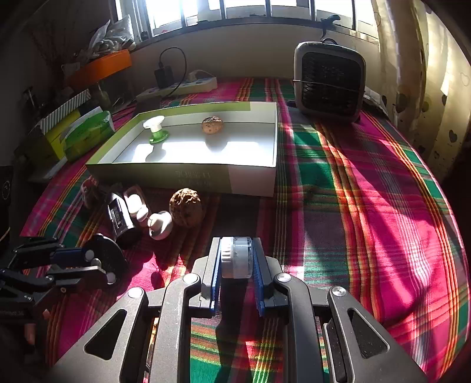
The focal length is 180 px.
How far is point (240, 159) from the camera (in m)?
0.20
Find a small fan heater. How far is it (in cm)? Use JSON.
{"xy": [330, 82], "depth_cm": 20.8}
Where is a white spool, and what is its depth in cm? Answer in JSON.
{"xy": [160, 225], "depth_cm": 13.6}
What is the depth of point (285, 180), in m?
0.18
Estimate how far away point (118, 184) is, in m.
0.17
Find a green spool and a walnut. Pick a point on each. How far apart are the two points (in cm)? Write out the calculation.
Green spool: at (156, 130), depth ≈ 24.5 cm
Walnut: at (212, 124), depth ≈ 22.7 cm
Gap in the image plane ≈ 9.0 cm
Depth gap = 24.5 − 22.7 = 1.8 cm
Total distance = √(gap in the image plane² + depth gap²) = √(9.0² + 1.8²) = 9.2 cm
